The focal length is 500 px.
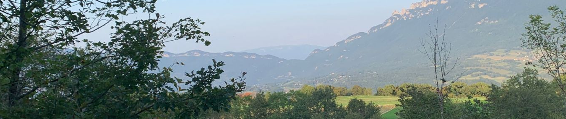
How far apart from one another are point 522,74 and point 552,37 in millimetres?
36281

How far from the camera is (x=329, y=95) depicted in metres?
63.7

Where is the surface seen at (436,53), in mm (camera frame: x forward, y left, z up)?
(11986, -3703, 137)

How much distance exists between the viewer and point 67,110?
4.19 metres

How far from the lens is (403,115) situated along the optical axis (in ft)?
133

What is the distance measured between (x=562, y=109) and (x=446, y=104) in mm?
31488

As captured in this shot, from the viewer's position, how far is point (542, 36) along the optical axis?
1819 centimetres

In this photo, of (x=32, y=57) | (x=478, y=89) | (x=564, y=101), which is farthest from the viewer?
(x=478, y=89)

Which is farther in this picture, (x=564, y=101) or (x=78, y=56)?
(x=564, y=101)

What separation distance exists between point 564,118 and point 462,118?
226 inches

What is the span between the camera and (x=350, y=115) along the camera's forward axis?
5445 cm

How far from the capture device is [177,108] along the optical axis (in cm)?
523

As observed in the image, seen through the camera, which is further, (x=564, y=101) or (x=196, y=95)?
(x=564, y=101)

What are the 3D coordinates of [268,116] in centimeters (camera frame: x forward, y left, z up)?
(6071, 167, -686)

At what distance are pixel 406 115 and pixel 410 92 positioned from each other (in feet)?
74.6

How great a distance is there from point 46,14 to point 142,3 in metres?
1.11

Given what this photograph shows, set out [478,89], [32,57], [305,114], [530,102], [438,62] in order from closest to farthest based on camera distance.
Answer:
[32,57]
[438,62]
[530,102]
[305,114]
[478,89]

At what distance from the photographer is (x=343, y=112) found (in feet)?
200

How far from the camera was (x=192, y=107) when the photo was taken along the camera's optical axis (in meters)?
5.10

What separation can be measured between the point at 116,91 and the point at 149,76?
0.40 metres

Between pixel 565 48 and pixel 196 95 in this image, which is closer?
pixel 196 95

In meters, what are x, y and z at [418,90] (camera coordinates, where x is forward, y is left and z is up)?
(21.84, -5.94, -1.37)

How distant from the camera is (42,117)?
4261 mm
